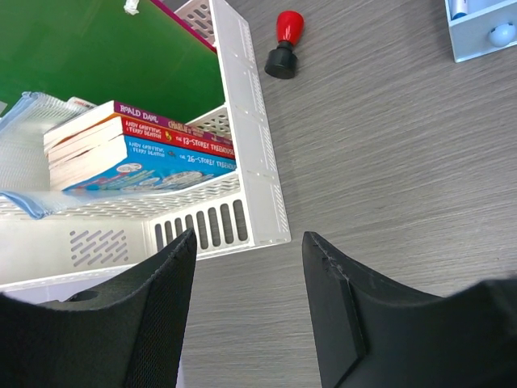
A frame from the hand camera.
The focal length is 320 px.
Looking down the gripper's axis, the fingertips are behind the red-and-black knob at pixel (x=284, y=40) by 32.3 cm.
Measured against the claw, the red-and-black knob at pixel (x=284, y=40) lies right.
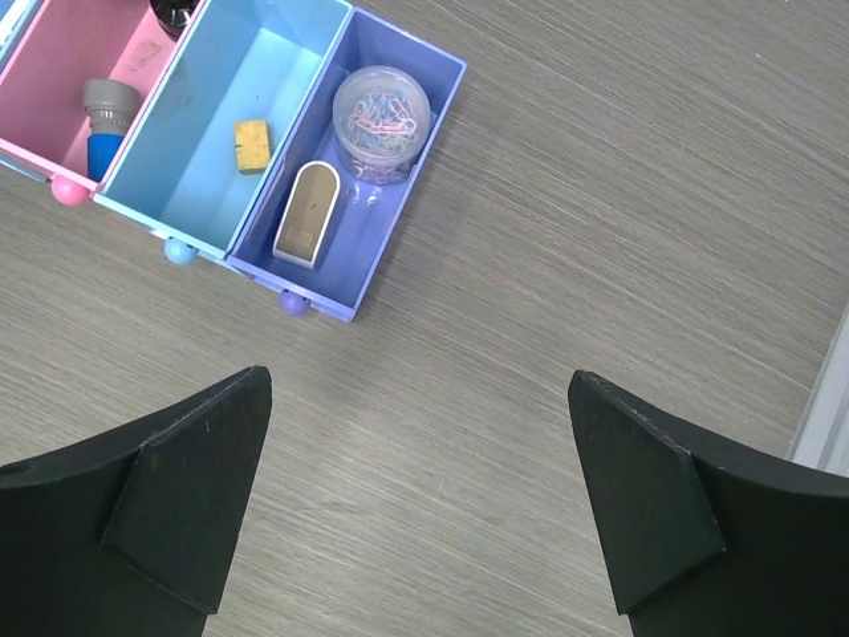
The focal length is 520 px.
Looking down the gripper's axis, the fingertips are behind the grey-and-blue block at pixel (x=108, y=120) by 21.8 cm.
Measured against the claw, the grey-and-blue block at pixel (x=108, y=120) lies left.
